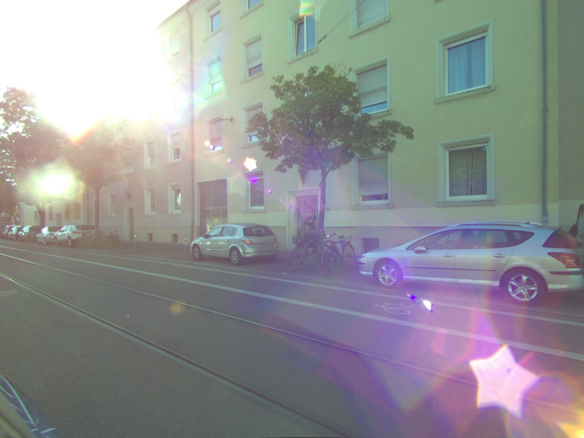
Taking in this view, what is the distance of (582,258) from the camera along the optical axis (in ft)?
19.7

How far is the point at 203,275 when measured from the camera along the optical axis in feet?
35.2

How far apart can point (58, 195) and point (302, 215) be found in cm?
2811

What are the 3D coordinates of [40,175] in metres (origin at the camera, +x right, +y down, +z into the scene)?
(-21.07, -3.57, 31.44)

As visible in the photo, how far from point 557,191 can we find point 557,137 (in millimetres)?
1370

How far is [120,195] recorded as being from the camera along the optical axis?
94.6 ft

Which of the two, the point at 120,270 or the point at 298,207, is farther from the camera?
the point at 298,207

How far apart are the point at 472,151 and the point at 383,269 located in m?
5.56

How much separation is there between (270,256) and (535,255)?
8.37m

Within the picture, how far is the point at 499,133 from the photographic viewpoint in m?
10.1

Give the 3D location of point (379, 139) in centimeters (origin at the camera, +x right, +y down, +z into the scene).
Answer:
(245, -217, 1017)

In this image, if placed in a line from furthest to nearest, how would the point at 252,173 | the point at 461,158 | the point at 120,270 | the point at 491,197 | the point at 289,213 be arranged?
the point at 252,173, the point at 289,213, the point at 120,270, the point at 461,158, the point at 491,197

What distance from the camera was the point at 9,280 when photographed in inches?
411

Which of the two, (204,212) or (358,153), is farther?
(204,212)

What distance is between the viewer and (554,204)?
915 centimetres

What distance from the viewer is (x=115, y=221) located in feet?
96.6

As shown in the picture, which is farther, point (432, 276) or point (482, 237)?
point (432, 276)

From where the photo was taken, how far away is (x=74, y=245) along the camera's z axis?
24.5 m

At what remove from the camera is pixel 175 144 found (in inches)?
918

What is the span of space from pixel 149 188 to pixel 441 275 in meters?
22.2

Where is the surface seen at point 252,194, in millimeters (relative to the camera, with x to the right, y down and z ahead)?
(-1931, -1177, 18097)

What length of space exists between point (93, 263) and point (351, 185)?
10.6 meters

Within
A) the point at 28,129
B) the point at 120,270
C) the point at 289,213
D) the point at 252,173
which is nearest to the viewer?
the point at 120,270
